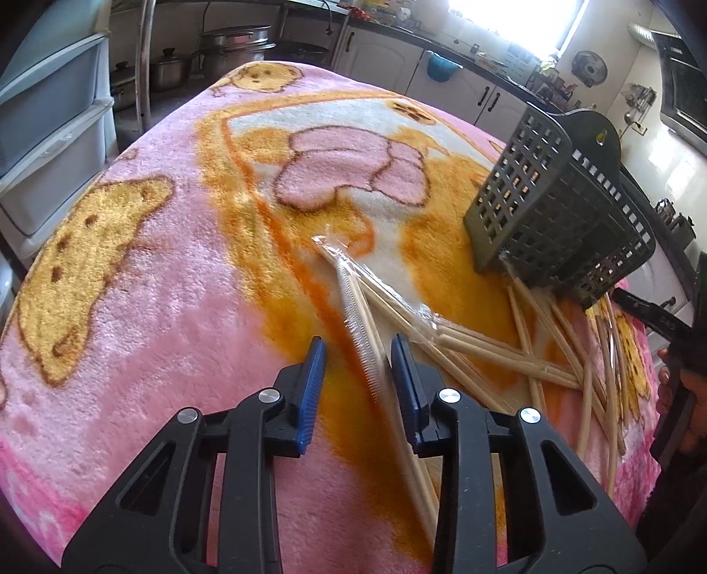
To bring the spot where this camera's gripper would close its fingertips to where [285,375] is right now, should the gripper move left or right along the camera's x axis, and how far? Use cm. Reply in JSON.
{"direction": "left", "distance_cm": 2.5}

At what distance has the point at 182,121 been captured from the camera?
206 mm

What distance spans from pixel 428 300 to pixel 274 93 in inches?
13.23

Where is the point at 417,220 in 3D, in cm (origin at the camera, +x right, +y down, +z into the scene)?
(4.9, -4.7, 19.9)

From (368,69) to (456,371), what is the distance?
1533 millimetres

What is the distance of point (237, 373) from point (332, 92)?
413 mm

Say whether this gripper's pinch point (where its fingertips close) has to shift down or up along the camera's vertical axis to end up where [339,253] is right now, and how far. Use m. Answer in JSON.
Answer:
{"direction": "up", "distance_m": 0.051}

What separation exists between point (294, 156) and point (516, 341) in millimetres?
222

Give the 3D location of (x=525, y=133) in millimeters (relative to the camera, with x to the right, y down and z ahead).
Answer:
(125, -107, 146)

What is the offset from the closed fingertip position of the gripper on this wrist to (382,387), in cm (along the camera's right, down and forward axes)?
(1.3, 1.2, -1.8)

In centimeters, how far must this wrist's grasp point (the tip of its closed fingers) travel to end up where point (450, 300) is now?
7.3

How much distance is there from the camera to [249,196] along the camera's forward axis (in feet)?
0.546

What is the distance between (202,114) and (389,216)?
0.771ft

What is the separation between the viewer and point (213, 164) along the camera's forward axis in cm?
17.6

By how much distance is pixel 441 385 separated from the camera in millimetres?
85

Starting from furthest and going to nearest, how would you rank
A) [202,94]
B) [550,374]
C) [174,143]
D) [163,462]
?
[202,94] → [174,143] → [550,374] → [163,462]

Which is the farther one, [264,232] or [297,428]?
[264,232]

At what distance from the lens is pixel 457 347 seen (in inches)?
4.77

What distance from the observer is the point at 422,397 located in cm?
7.8

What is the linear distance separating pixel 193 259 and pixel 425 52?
147.1 centimetres

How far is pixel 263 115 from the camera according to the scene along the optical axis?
24.4cm

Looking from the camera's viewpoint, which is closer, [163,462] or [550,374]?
[163,462]

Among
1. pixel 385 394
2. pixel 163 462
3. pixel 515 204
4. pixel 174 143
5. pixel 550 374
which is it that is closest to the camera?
pixel 163 462

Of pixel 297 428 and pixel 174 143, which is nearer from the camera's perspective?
pixel 297 428

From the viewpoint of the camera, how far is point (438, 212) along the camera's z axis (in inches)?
8.48

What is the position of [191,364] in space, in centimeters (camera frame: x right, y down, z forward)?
(-7.0, 3.6, 10.0)

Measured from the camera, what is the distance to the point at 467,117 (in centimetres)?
116.6
